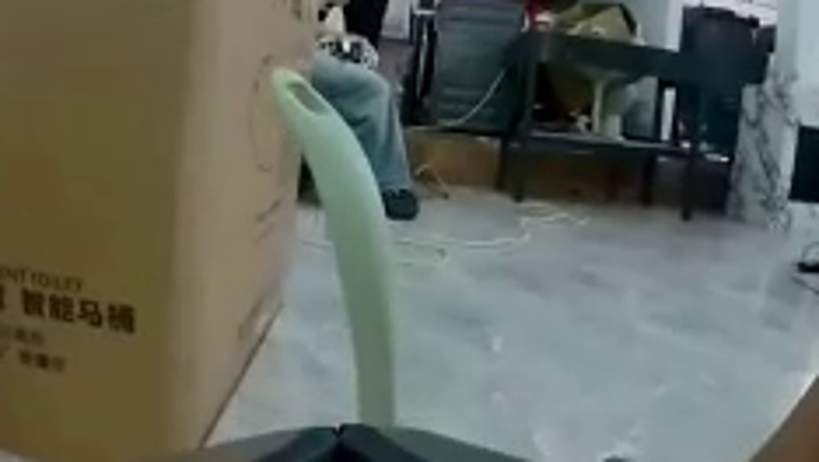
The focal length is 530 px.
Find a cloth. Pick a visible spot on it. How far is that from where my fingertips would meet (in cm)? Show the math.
Where the fingertips would meet: pixel (386, 412), depth ≈ 11.0 cm
Cloth: pixel (355, 92), depth ≈ 186.9 cm
Forward = object depth − fingertip depth = 186.9 − 11.0 = 175.9 cm
Right of the fingertips ≈ 1.1 cm
Down from the fingertips ≈ -33.0 cm
Distance = √(forward² + right² + down²) = √(175.9² + 1.1² + (-33.0)²) = 179.0 cm
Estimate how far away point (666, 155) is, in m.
2.625
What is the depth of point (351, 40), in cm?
192.4
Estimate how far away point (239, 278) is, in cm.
60.6
